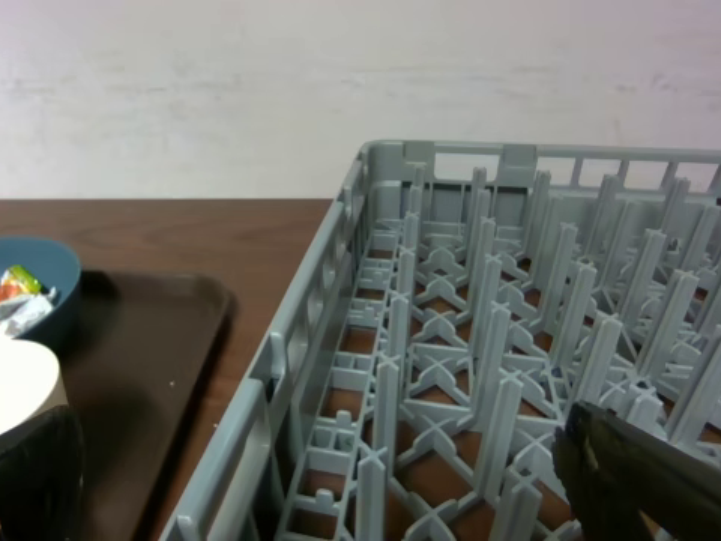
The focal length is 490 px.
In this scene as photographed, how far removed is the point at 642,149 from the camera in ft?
1.526

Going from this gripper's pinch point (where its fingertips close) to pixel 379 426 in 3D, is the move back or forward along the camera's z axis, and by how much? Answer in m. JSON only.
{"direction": "forward", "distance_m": 0.144}

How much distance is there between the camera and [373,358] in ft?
1.114

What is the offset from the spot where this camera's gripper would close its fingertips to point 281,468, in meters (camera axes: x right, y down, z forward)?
(-0.031, 0.068, 0.156)

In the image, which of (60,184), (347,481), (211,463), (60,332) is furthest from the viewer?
(60,184)

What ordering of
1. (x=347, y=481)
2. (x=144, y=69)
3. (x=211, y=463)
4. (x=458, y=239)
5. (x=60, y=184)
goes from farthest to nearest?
(x=60, y=184) → (x=144, y=69) → (x=458, y=239) → (x=347, y=481) → (x=211, y=463)

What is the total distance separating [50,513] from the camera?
0.080 m

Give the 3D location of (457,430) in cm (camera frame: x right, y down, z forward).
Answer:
(5.6, 9.4, 29.3)

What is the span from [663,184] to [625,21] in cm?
18.0

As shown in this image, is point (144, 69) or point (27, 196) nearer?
point (144, 69)

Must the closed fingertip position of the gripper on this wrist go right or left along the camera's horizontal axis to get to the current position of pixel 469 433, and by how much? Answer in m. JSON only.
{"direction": "right", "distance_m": 0.074}

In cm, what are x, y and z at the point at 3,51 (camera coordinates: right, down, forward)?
(-41.8, -25.7, 52.8)

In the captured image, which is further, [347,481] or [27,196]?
[27,196]

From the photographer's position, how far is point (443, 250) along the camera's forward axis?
45.4cm

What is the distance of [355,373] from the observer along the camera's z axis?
329 mm

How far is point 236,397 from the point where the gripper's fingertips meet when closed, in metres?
0.109

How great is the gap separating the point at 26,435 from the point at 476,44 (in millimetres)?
557

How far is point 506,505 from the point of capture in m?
0.176

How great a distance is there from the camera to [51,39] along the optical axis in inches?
20.53

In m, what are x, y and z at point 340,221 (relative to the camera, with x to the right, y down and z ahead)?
(-0.015, -0.035, 0.348)

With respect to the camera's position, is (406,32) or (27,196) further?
(27,196)

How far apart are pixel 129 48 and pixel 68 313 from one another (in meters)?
0.342

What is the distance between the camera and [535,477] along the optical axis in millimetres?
273

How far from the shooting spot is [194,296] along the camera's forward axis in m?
0.424

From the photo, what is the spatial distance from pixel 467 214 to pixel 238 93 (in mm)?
293

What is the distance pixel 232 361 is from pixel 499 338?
194 millimetres

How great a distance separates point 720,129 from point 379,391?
0.561 meters
